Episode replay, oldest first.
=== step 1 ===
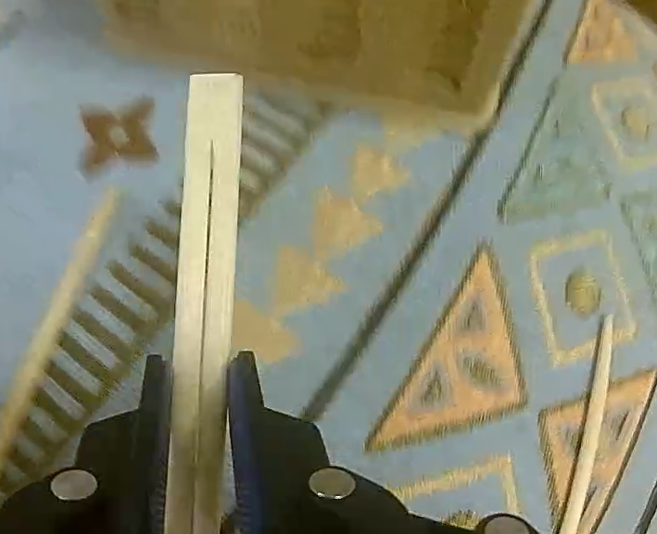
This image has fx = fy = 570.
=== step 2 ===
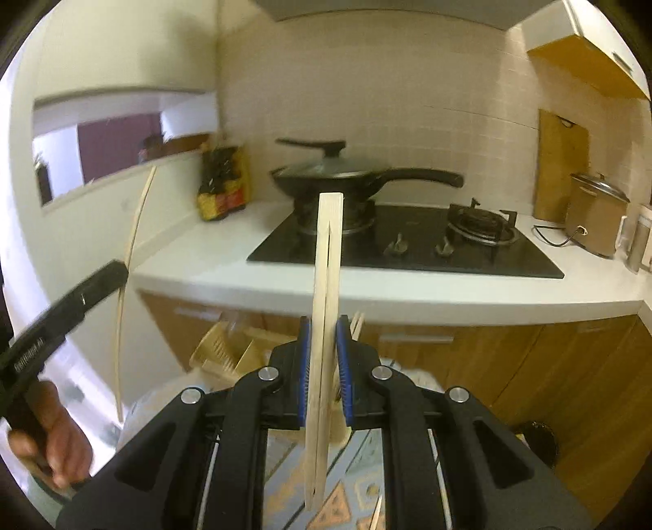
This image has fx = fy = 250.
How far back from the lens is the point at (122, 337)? 49 cm, roughly.
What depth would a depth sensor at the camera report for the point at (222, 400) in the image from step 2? Roughly 7 cm from the viewpoint.
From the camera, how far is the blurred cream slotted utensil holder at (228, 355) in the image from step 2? Roughly 30 cm from the viewpoint.
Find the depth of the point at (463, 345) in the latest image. About 42 cm.
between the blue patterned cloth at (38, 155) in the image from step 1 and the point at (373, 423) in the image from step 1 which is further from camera The blue patterned cloth at (38, 155) in the image from step 1 is further.
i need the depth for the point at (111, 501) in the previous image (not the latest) 7 cm or so.
